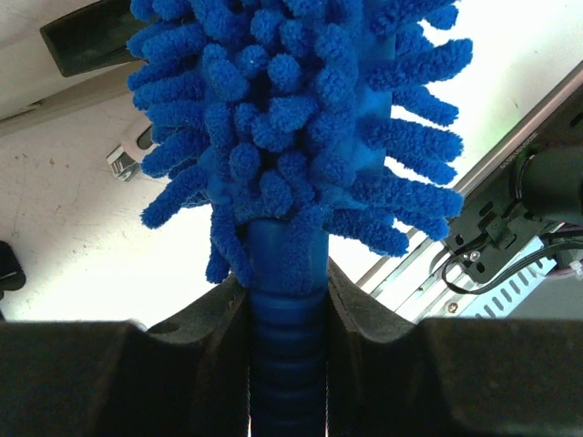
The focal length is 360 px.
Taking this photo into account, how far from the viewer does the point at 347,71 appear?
8.4cm

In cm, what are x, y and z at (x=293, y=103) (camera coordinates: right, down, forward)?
(0.0, -2.7, 8.4)

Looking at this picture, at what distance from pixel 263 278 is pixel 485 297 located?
0.295 metres

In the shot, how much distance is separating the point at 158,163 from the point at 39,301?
21.4 centimetres

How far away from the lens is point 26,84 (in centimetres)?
18.7

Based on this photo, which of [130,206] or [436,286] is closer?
[130,206]

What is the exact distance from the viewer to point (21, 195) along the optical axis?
235 mm

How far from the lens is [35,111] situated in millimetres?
223

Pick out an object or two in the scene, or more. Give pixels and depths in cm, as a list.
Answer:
- duster (291,127): 8.4 cm

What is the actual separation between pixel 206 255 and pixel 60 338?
238 mm

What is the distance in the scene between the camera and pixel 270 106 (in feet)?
0.279

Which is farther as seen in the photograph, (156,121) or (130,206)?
(130,206)

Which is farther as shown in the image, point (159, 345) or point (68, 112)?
point (68, 112)

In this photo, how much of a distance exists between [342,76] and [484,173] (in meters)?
0.268

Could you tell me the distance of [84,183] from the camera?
241 mm

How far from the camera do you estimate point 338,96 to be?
0.269 feet

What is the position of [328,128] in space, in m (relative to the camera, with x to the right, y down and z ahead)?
(0.009, -0.021, 0.084)

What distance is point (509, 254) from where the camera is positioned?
31.4 cm
